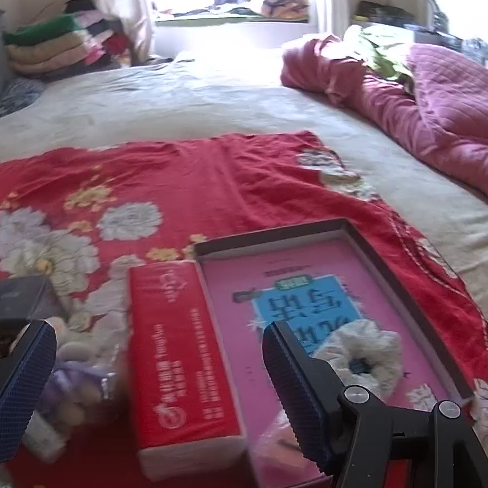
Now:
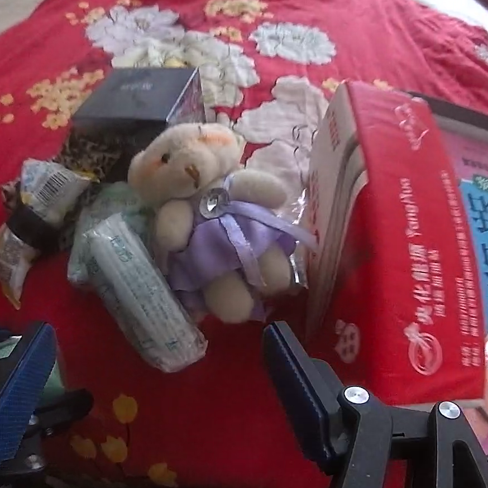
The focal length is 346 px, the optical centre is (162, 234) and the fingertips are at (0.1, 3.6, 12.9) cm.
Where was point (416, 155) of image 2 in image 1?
[171, 305]
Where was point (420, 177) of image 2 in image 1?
[171, 319]
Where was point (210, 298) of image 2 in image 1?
[60, 414]
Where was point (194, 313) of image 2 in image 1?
[52, 422]
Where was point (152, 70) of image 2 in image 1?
[20, 279]
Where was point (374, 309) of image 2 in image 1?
[137, 401]
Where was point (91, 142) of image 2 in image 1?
out of view
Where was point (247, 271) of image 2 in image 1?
[70, 396]
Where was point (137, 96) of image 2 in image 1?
[10, 303]
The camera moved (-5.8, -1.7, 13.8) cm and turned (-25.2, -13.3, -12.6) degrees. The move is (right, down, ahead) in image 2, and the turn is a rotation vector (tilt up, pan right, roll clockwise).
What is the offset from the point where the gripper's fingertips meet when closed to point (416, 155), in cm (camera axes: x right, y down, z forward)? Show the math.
In image 1: (171, 305)
Lens distortion: too large to triangulate
Estimated depth: about 14.0 cm
Right of the camera: about 13.1 cm
Down from the camera: about -4.1 cm
From the fingertips = (right, down, depth) - fingertips = (13.1, -4.1, 14.0) - (0.1, 3.6, 12.9) = (13.0, -7.7, 1.1) cm
If I closed now, would that point be between the fingertips? no
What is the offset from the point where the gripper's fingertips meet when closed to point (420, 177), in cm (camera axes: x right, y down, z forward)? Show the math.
In image 1: (171, 319)
Lens distortion: too large to triangulate
Estimated depth: about 13.3 cm
Right of the camera: about 12.6 cm
Down from the camera: about -2.8 cm
From the fingertips = (right, down, depth) - fingertips = (12.6, -2.8, 13.3) - (0.1, 3.6, 12.9) = (12.5, -6.4, 0.4) cm
If I closed now, would that point be between the fingertips? no
